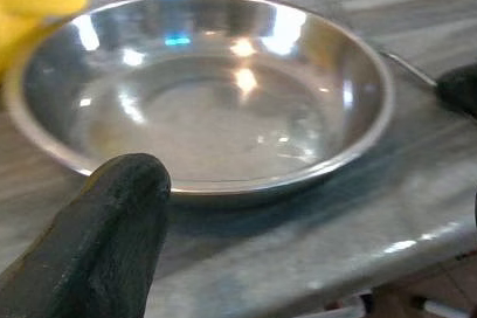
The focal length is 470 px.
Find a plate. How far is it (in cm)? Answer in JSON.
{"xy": [199, 92], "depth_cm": 23.9}
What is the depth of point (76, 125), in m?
0.20
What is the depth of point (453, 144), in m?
0.23
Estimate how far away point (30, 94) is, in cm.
18.5
